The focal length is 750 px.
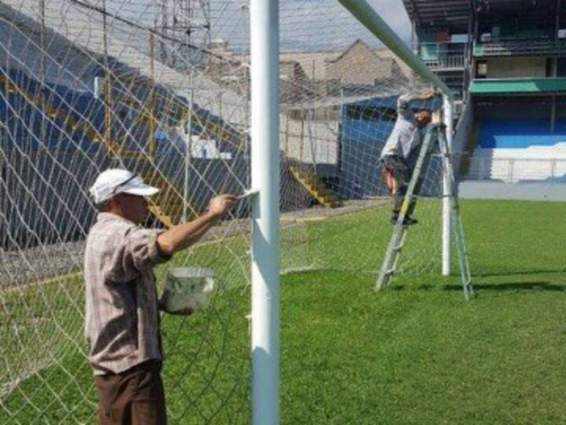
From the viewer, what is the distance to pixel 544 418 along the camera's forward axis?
4152 millimetres

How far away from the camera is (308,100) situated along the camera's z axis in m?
13.1

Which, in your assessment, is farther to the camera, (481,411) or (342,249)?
(342,249)

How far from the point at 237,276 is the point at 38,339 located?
228 centimetres

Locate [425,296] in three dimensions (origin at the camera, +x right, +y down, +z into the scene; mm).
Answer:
(1420, 842, 7535)

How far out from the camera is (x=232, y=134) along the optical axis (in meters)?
7.76

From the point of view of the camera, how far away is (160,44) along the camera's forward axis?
349 inches

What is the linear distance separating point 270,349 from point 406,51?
4745 mm

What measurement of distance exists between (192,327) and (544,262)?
6.11m

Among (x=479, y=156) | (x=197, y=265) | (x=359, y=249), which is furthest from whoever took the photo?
(x=479, y=156)

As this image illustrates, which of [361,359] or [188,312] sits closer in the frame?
[188,312]

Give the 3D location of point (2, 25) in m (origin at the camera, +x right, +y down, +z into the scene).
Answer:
(-2.79, -1.86, 7.49)

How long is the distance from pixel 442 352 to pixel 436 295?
7.11 feet

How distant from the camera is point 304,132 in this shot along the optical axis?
17.3m

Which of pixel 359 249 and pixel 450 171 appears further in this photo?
pixel 359 249

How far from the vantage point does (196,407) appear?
4055 millimetres

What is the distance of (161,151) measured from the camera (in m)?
11.4

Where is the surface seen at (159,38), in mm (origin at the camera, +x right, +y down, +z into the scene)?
(-1298, -1828, 7945)

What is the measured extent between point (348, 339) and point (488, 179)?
28962 millimetres

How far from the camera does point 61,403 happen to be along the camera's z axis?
428cm

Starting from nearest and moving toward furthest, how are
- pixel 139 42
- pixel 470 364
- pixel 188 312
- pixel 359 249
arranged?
1. pixel 188 312
2. pixel 470 364
3. pixel 139 42
4. pixel 359 249

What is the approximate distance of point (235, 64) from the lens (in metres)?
7.53

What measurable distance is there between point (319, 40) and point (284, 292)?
337 centimetres
